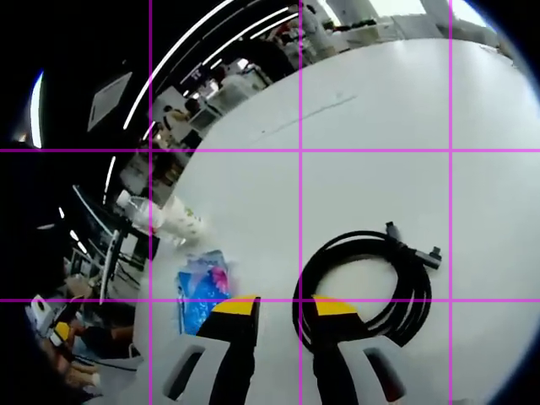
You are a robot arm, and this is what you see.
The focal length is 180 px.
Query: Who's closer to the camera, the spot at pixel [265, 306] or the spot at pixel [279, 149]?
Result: the spot at pixel [265, 306]
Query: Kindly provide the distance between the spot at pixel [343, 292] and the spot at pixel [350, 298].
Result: about 0.9 centimeters
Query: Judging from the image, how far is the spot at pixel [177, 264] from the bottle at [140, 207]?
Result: about 14.5 centimeters
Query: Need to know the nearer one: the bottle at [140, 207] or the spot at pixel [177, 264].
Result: the bottle at [140, 207]
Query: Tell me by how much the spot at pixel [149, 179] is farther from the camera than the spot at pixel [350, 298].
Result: about 325.6 centimeters
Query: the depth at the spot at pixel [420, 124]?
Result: about 16.4 centimeters
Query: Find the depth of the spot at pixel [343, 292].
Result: about 13.4 centimeters
